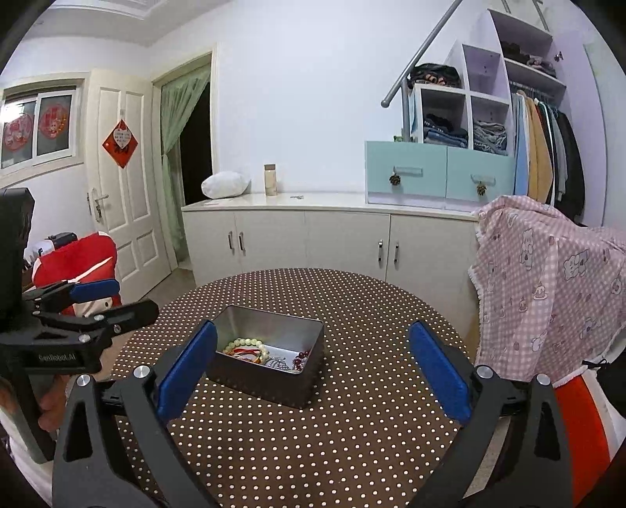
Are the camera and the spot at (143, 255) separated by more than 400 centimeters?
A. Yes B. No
B. No
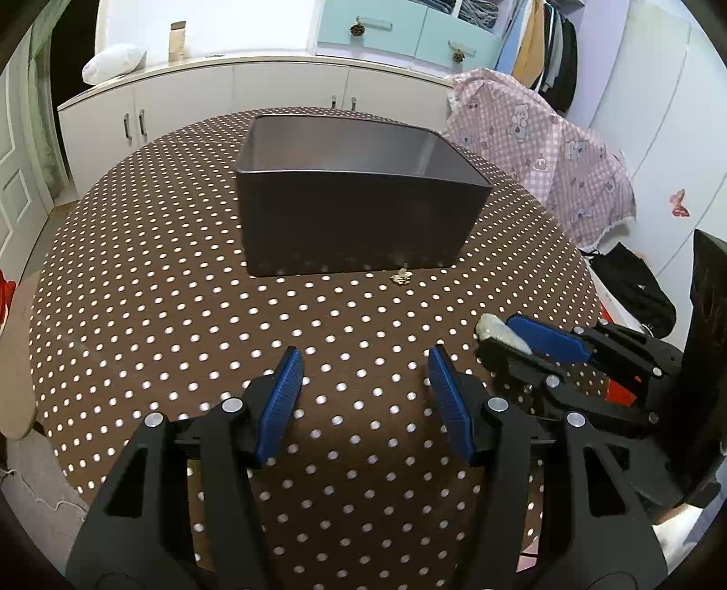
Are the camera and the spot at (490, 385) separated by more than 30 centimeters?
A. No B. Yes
A. No
